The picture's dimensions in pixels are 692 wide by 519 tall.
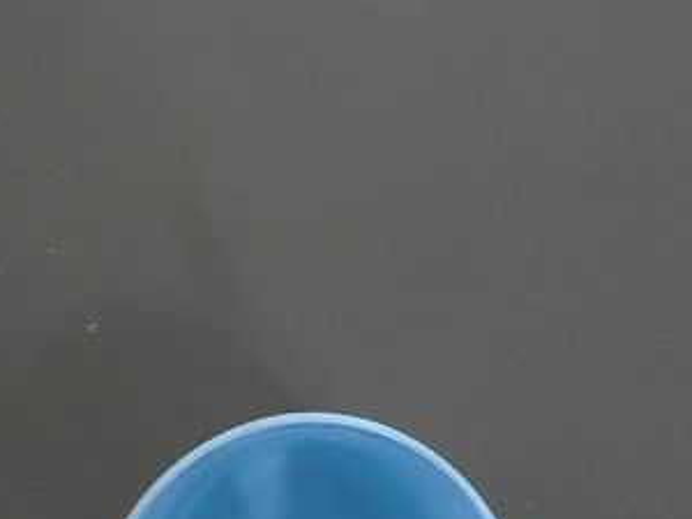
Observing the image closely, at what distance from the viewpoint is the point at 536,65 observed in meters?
0.29

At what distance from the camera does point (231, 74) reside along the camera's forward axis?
11.20 inches

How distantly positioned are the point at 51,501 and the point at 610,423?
0.465ft

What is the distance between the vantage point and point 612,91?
0.29m

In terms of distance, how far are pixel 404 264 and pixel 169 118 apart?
0.240ft

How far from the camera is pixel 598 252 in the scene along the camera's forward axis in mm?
286

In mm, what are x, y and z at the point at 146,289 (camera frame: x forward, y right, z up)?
(277, -51, -8)

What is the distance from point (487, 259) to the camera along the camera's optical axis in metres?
0.28

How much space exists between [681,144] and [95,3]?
0.16 metres

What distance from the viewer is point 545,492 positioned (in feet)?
0.92

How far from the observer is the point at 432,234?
11.18 inches

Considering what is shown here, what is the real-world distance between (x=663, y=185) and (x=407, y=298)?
7.6 centimetres

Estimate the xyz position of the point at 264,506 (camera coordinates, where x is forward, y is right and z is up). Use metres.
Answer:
(0.266, -0.020, -0.059)

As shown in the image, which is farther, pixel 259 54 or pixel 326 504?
pixel 259 54

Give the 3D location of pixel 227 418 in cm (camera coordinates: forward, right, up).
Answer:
(27.6, -3.0, -4.0)

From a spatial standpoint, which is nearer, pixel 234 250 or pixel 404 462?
pixel 404 462

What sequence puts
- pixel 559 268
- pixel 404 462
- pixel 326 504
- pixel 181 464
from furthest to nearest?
pixel 559 268, pixel 326 504, pixel 404 462, pixel 181 464

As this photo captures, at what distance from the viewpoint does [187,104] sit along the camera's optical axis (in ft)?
0.93

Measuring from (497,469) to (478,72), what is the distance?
104 millimetres

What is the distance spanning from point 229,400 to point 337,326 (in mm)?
33

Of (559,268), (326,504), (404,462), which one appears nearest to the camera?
(404,462)

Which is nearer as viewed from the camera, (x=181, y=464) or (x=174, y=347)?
(x=181, y=464)

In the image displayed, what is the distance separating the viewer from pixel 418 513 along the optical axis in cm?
23.8
